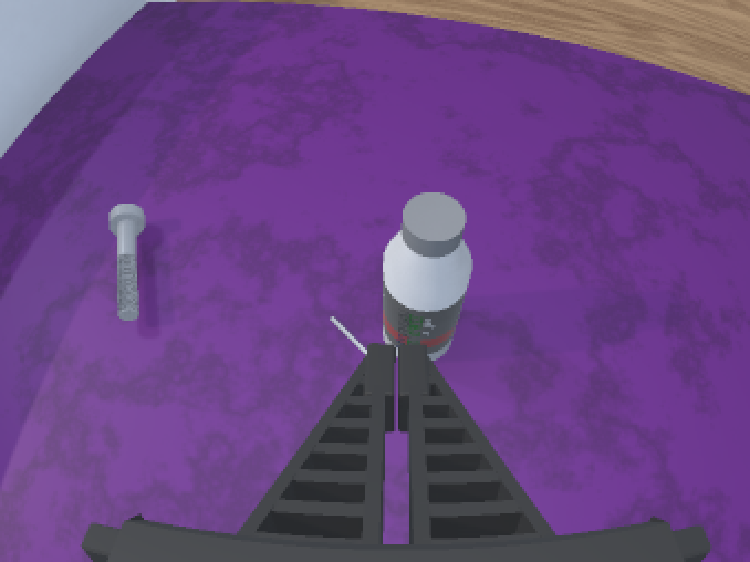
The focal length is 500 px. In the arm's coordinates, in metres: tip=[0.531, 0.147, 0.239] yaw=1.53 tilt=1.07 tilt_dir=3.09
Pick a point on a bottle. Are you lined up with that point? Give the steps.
Bottle: pixel (425, 275)
Where the gripper would land if lowered straight down: (388, 476)
Gap right in the picture ~ 0.016 m
Gap up in the picture ~ 0.082 m
Picture right, in the arm's axes = (cos(yaw), sin(yaw)) = (cos(1.53), sin(1.53)) = (0.041, 0.999)
Picture up, in the arm's axes = (-sin(yaw), cos(yaw)) = (-0.999, 0.041)
Move = gap right * picture right + gap up * picture up = 0.016 * (0.041, 0.999) + 0.082 * (-0.999, 0.041) = (-0.081, 0.019) m
Goal = tip + move = (0.531, 0.147) + (-0.081, 0.019) = (0.450, 0.166) m
Distance to move = sqrt((-0.081)**2 + 0.019**2) = 0.083 m
Lined up (within 0.02 m)? 0.083 >= 0.02, so no
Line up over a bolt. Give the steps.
Bolt: pixel (125, 226)
Where the gripper would land if lowered straight down: (388, 476)
Gap right in the picture ~ -0.212 m
Gap up in the picture ~ 0.169 m
Picture right, in the arm's axes = (cos(yaw), sin(yaw)) = (cos(1.53), sin(1.53)) = (0.041, 0.999)
Picture up, in the arm's axes = (-sin(yaw), cos(yaw)) = (-0.999, 0.041)
Move = gap right * picture right + gap up * picture up = -0.212 * (0.041, 0.999) + 0.169 * (-0.999, 0.041) = (-0.178, -0.205) m
Goal = tip + move = (0.531, 0.147) + (-0.178, -0.205) = (0.353, -0.058) m
Distance to move = sqrt((-0.178)**2 + (-0.205)**2) = 0.271 m
Already lined up (within 0.02 m)? 0.271 >= 0.02, so no
